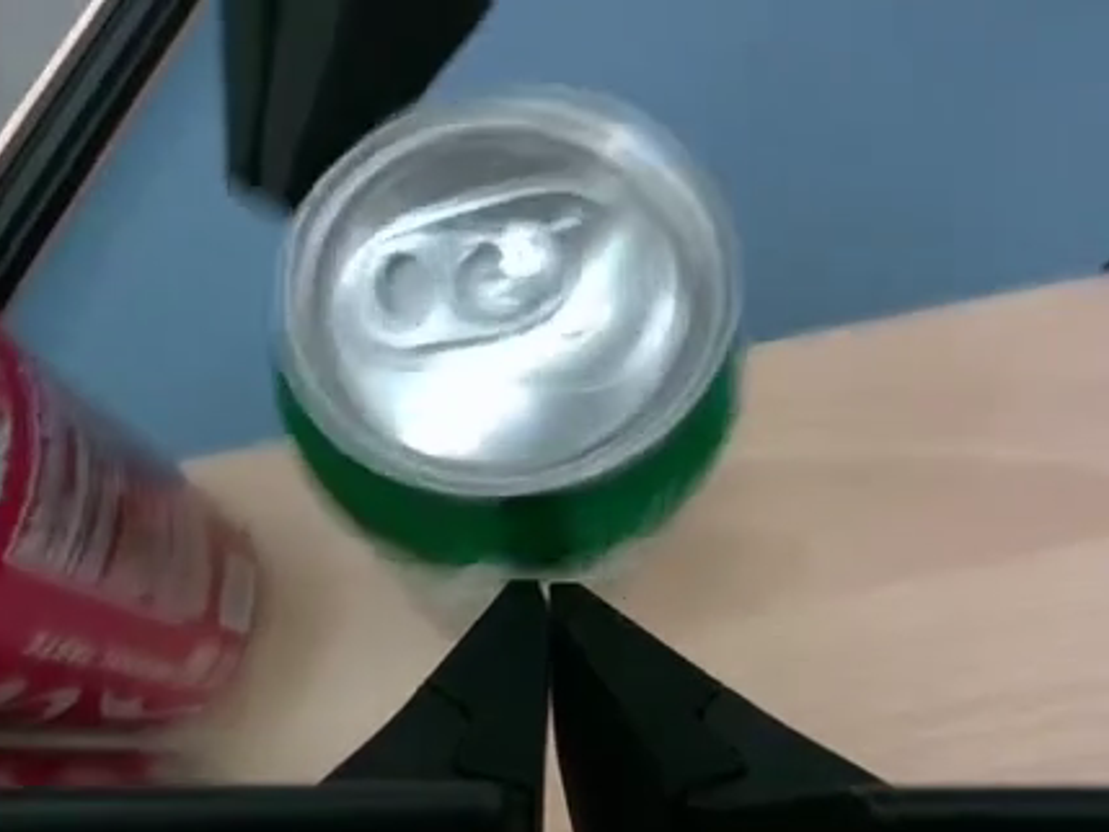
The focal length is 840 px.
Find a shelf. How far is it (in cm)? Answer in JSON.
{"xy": [926, 541], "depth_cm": 20.7}
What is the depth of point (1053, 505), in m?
0.21
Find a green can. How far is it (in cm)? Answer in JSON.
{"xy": [510, 326], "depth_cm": 9.5}
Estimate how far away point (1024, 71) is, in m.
0.31
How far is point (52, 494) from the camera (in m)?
0.12
